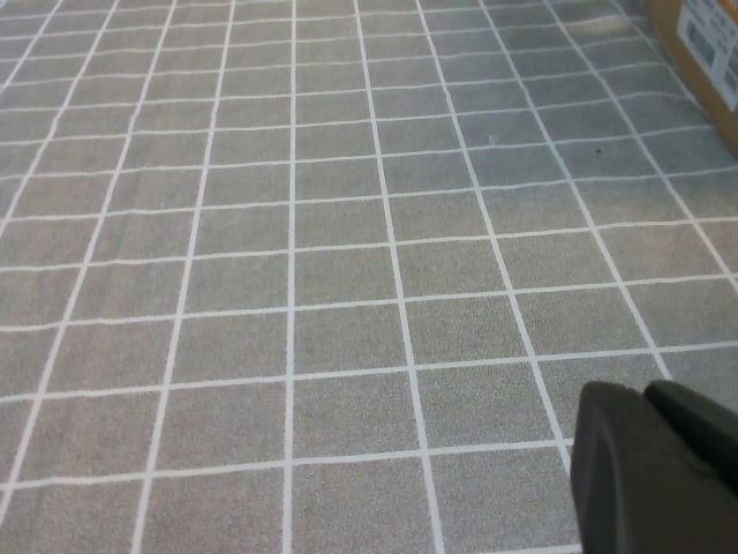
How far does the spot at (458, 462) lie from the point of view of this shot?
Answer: 9.7 inches.
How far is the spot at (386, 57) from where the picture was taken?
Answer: 18.7 inches.
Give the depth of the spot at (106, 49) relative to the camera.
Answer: 19.6 inches.
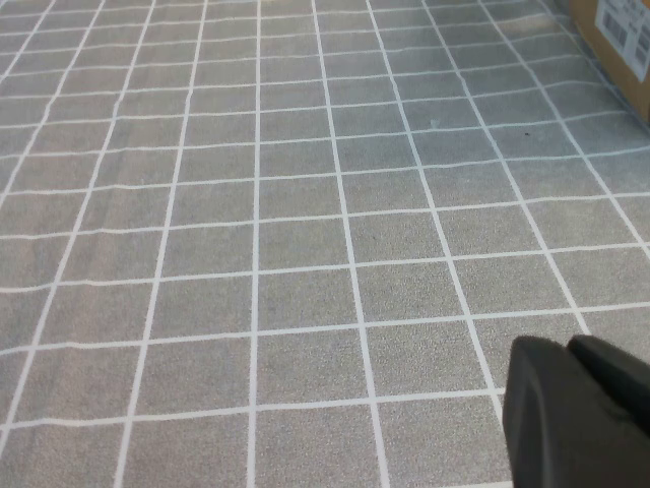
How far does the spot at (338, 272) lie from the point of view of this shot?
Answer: 11.9 inches.
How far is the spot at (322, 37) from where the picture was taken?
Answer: 19.5 inches.
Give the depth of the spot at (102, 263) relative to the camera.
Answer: 12.3 inches.
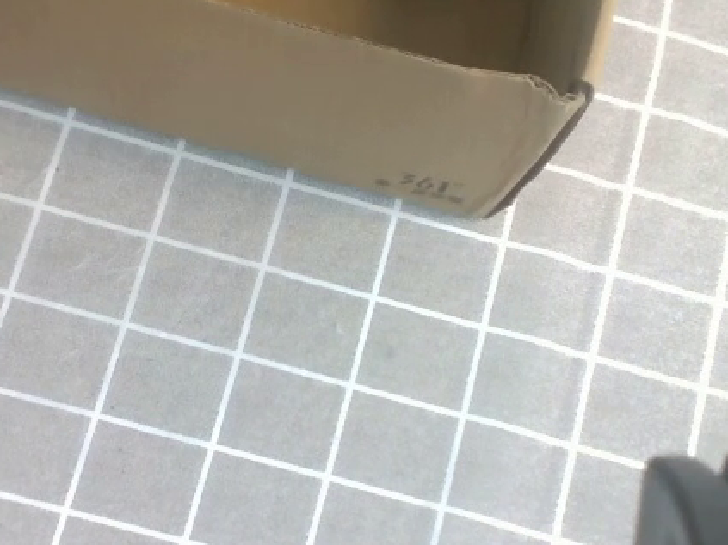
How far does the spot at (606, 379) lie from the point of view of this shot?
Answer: 17.3 inches.
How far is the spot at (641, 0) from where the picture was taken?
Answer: 19.3 inches.
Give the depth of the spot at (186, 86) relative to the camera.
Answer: 14.9 inches.
